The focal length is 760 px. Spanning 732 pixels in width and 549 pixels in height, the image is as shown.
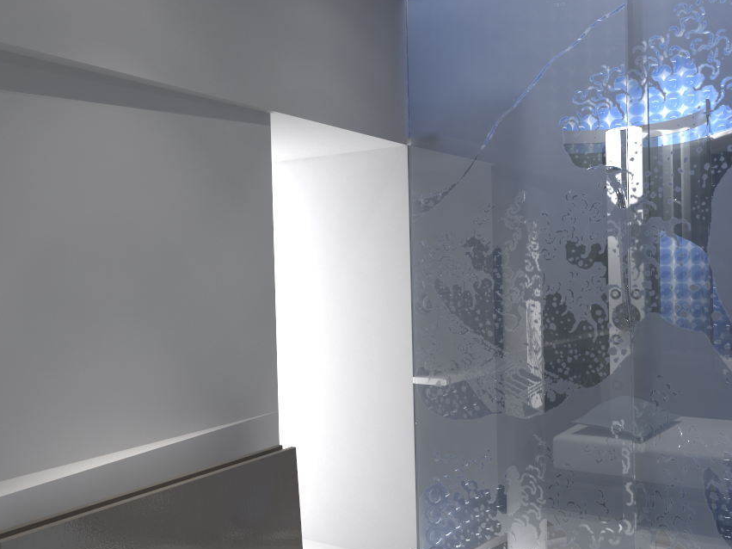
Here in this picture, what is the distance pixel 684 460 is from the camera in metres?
2.88

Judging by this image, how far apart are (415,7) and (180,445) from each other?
7.46 feet

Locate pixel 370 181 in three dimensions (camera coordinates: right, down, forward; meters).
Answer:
(0.02, -0.46, 3.74)

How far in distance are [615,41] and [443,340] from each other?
146 centimetres

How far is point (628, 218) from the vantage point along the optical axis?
3008 mm

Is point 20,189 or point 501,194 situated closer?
point 20,189

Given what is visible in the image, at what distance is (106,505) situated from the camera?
2.03 m

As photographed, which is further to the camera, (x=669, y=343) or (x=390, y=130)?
(x=390, y=130)

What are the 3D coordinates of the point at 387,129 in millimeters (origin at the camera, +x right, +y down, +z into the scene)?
(98, -657, 3466)

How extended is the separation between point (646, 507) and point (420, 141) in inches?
72.9

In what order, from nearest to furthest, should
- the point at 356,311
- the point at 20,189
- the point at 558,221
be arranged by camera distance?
1. the point at 20,189
2. the point at 558,221
3. the point at 356,311

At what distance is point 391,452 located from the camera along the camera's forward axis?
370 centimetres

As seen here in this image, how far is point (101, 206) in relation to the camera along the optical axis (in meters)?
2.22

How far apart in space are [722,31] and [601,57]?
455 mm

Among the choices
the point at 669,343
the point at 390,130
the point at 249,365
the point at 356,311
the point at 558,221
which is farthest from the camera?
the point at 356,311

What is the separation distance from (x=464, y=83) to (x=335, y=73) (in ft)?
2.07

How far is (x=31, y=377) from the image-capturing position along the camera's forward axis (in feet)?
6.68

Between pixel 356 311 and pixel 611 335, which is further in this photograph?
pixel 356 311

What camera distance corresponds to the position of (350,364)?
3.83 m

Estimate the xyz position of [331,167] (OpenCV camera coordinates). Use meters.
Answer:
(-0.17, -0.54, 3.87)

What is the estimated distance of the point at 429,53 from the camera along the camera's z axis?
138 inches

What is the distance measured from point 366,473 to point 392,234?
1196mm

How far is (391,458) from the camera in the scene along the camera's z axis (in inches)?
146
